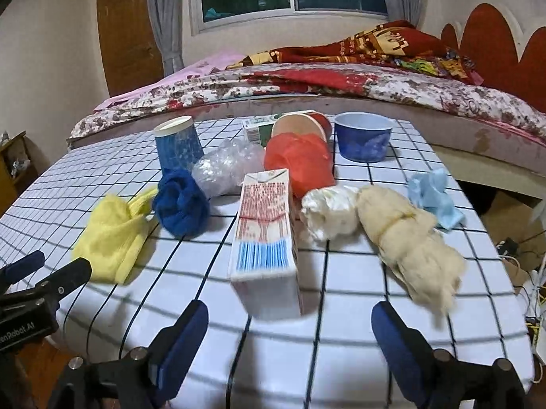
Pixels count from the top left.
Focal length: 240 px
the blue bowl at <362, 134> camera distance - 269 mm.
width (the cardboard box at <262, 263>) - 36 mm.
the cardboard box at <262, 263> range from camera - 125 mm.
